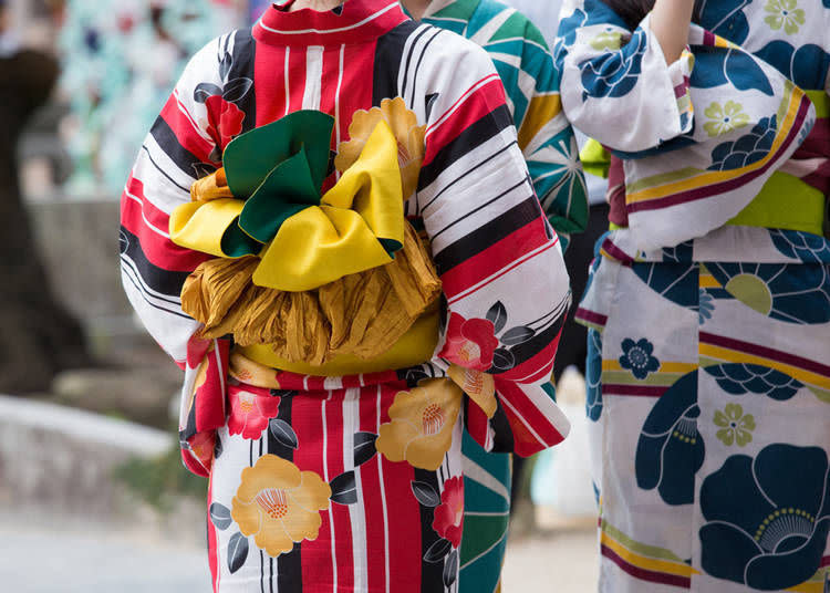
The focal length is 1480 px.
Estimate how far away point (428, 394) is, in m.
1.980
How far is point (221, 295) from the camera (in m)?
1.921
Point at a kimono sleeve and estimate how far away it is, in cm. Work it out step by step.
Pixel: (176, 262)
Edges: (189, 63), (189, 468)
Span in the image = 468 - 63 = 405 px
Real span ≈ 55.8 cm
Depth = focal length · real span / span in the image = 1480 · 55.8 / 405 = 203.9 cm
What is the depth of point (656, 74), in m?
2.192
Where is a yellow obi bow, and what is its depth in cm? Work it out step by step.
Pixel: (298, 206)
Edges: (172, 219), (402, 195)
Span in the image = √((402 - 172)² + (219 - 195)²) = 231 px
Real span ≈ 29.5 cm
Depth = focal length · real span / span in the image = 1480 · 29.5 / 231 = 189.0 cm
